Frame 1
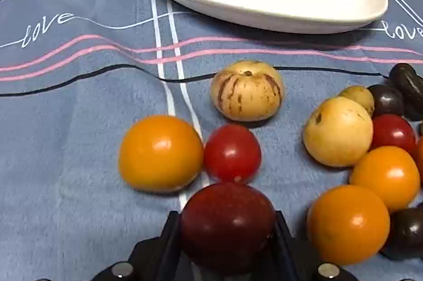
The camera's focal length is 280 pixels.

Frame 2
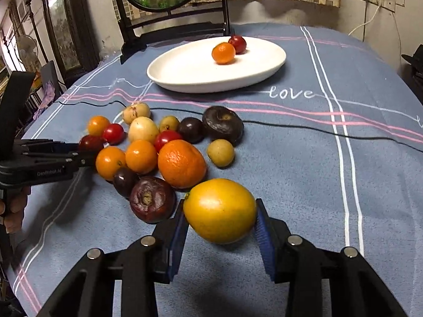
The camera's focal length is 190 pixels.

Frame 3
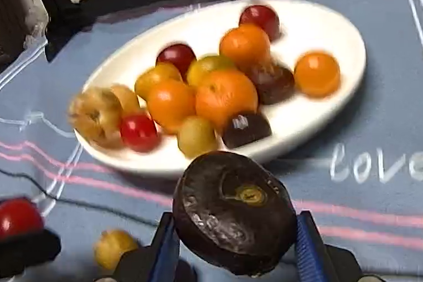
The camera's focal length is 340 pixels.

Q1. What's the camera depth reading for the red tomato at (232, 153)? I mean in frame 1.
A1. Approximately 12.7 cm.

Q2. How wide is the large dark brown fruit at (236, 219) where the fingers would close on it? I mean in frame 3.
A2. Close to 4.4 cm.

